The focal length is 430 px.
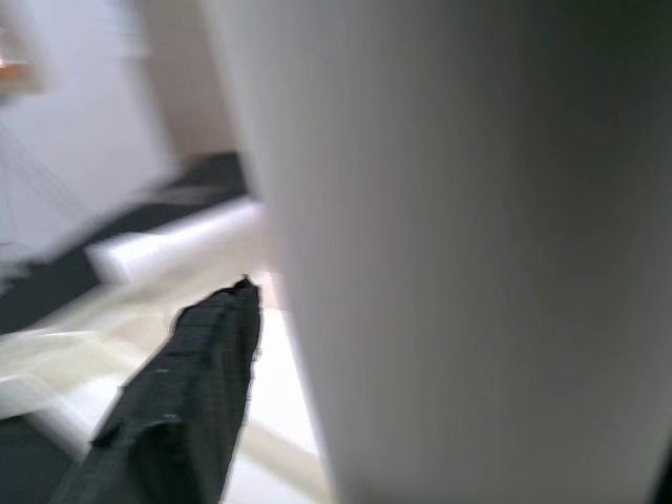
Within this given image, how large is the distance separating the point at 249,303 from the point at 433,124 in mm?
61

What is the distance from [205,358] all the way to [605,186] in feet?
0.201

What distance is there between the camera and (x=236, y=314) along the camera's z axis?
8.6 centimetres

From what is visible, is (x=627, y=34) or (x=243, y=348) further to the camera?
(x=243, y=348)

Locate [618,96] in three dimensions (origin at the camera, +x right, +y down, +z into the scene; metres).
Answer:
(0.028, -0.015, 0.043)

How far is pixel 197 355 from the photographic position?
0.229 ft

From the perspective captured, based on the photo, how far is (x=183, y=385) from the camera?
2.52 inches

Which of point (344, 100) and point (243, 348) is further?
point (243, 348)

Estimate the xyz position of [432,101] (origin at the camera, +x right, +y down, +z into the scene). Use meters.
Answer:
(0.010, -0.015, 0.044)

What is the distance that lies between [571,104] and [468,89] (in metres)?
0.011

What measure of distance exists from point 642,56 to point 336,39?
30 millimetres

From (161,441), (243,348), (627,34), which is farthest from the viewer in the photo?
(243,348)

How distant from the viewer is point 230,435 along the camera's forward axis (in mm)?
72

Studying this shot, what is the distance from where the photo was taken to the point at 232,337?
0.079m

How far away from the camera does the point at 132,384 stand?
6.8 cm

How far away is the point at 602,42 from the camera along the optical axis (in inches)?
1.56

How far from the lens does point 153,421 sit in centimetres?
6.0

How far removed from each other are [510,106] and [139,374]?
0.067 metres

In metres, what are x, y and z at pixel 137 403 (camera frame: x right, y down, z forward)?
(-0.030, 0.023, 0.063)

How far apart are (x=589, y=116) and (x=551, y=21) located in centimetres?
1.1

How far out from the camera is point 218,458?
0.222 feet

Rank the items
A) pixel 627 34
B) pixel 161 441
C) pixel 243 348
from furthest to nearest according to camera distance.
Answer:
1. pixel 243 348
2. pixel 161 441
3. pixel 627 34

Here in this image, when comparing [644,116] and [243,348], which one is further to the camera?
[243,348]
